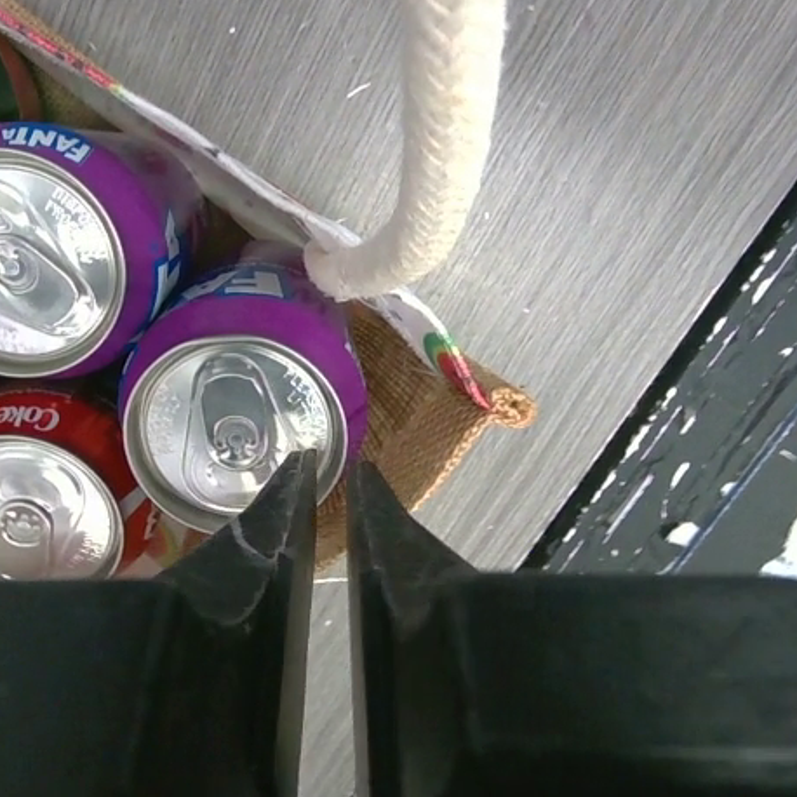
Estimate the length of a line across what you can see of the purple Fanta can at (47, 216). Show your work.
Physical span ~ 6.1 cm
Edge pixels: (26, 377), (60, 128)
Span in pixels = sqrt((60 - 26)**2 + (377 - 128)**2) = 251 px
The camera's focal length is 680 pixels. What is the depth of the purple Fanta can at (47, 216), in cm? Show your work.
Depth = focal length * physical span / span in pixels = 680 * 6.1 / 251 = 16.5 cm
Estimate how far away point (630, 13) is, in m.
0.255
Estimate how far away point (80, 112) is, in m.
0.246
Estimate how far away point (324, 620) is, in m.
0.338
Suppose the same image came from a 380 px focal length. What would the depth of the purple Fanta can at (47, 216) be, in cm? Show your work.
Depth = focal length * physical span / span in pixels = 380 * 6.1 / 251 = 9.2 cm
